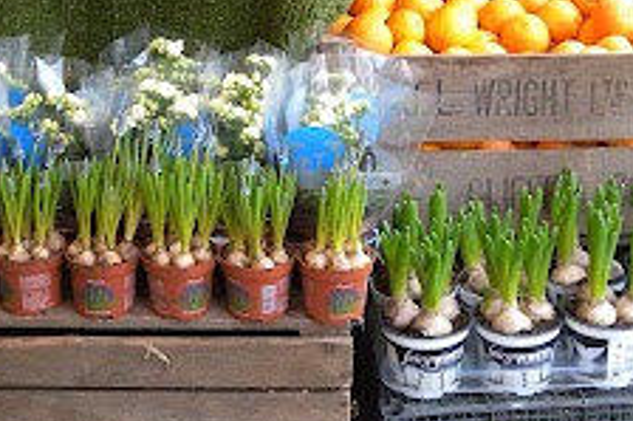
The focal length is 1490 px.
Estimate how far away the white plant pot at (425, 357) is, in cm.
286.3
